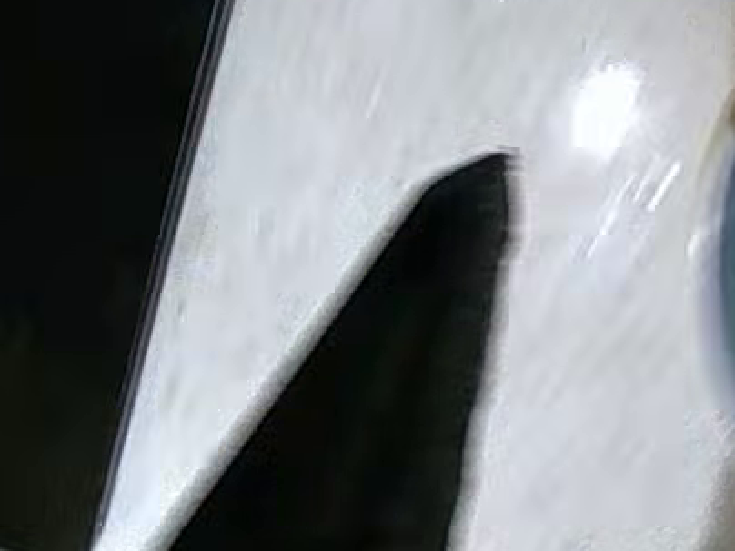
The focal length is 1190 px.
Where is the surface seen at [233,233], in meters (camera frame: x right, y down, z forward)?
(-0.024, -0.008, 0.243)

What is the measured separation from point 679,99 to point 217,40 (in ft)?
0.27

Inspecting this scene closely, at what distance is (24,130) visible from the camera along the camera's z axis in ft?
0.78

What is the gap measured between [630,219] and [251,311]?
0.260ft

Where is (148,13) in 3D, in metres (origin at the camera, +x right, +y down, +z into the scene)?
(-0.036, -0.045, 0.220)

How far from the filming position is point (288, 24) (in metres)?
0.22

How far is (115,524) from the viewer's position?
0.29m

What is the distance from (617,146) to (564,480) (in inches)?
3.09

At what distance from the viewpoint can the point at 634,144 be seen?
0.695 feet

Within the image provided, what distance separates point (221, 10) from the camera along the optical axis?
0.717ft

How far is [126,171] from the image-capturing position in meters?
0.24

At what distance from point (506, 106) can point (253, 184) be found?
0.05m

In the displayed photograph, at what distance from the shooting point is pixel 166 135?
0.23 meters

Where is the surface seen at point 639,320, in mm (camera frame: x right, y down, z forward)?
(53, 9, 229)

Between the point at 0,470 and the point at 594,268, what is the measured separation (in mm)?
136

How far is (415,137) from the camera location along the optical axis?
222 millimetres

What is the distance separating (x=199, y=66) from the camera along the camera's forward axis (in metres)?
0.22
